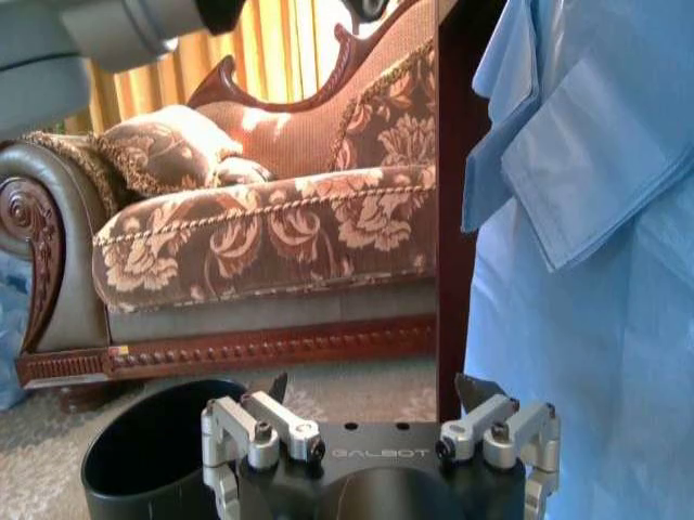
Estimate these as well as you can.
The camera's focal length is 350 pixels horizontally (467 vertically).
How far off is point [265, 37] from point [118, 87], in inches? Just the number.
39.5
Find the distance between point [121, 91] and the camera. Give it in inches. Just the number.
90.2
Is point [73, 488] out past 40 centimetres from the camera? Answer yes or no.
yes
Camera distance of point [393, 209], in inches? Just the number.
35.3
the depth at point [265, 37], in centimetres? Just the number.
228.2
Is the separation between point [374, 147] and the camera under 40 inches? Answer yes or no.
no
